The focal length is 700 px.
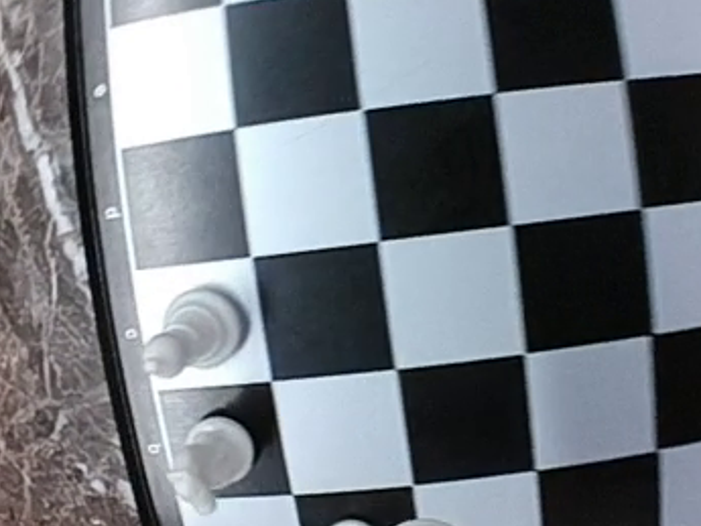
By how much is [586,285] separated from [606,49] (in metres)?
0.06

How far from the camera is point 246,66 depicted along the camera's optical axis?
0.16 m

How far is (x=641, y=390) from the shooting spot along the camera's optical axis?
16.2cm

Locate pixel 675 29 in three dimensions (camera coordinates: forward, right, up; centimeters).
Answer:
(15.0, 7.9, 5.7)

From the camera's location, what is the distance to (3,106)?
191mm

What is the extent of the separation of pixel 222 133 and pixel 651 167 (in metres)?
0.10

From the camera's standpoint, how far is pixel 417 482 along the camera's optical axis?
0.17 meters

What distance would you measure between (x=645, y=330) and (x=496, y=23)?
0.272 ft

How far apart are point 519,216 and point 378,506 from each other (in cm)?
8.2

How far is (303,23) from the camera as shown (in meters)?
0.16

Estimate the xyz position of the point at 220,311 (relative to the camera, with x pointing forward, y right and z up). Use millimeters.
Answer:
(165, -31, -12)

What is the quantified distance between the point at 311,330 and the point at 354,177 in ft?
0.13

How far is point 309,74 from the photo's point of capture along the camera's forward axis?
0.533 ft

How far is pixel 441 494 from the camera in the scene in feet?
0.56

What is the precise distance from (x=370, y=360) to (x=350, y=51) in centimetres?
7.5

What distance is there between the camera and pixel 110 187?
6.77 inches

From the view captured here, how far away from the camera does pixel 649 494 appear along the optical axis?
16.5 cm

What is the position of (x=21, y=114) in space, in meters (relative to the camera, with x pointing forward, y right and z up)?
(0.191, -0.100, 0.043)
